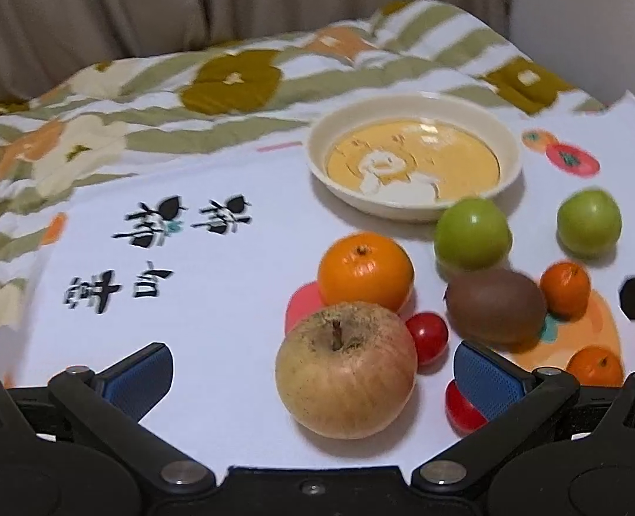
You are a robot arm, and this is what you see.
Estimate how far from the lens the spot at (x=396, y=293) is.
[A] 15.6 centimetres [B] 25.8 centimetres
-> B
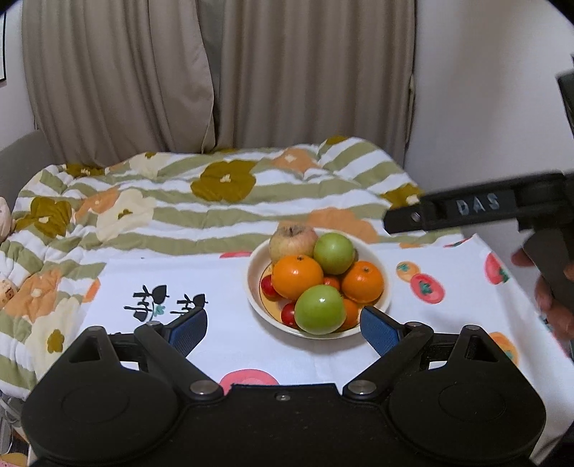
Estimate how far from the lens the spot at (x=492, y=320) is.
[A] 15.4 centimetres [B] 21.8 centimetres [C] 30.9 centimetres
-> C
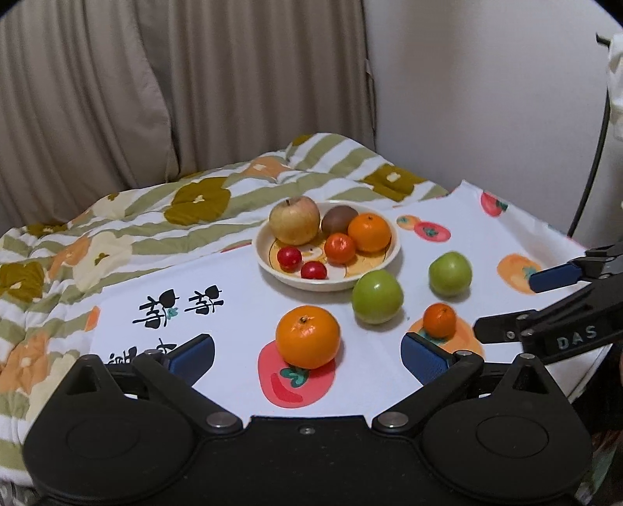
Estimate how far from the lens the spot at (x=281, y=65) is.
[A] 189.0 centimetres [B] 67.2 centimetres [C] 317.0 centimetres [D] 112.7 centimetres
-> D
